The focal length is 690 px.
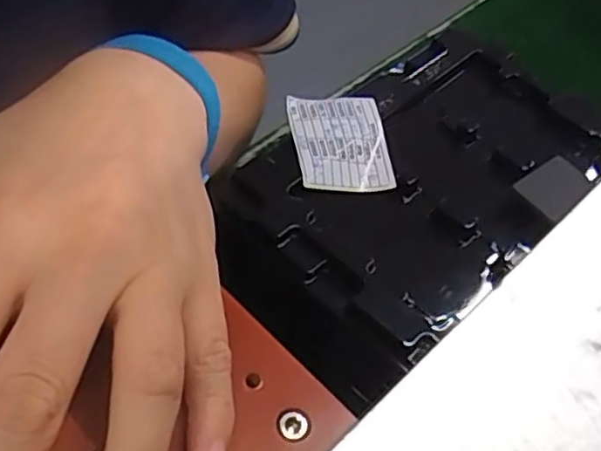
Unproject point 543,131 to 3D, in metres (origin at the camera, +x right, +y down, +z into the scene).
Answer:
(0.141, -0.055, 0.396)

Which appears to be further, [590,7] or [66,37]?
[590,7]

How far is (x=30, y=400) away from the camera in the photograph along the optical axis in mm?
152

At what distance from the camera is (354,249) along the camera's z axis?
313 mm

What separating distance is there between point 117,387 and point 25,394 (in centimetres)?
2.0

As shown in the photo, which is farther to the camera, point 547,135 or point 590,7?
point 590,7

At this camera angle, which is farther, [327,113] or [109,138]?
[327,113]

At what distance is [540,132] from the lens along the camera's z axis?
0.397 metres

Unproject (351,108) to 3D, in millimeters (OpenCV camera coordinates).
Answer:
(27, -62, 365)

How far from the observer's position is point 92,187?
18.4cm

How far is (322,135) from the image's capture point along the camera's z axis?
0.352m

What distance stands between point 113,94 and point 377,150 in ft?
0.557

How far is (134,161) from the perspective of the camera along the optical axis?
20.1 cm

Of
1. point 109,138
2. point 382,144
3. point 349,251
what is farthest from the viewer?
point 382,144

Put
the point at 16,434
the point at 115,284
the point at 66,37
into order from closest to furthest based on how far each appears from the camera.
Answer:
the point at 16,434 → the point at 115,284 → the point at 66,37

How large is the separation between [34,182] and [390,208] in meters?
0.195

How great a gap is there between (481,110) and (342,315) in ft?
0.641

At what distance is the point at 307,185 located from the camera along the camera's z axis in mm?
331

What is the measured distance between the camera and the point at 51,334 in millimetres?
161

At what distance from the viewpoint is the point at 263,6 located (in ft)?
1.199

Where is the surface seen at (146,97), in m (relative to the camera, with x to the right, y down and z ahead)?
(-0.050, -0.042, 0.222)

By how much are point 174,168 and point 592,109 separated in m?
0.426

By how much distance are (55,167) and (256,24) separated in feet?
0.664
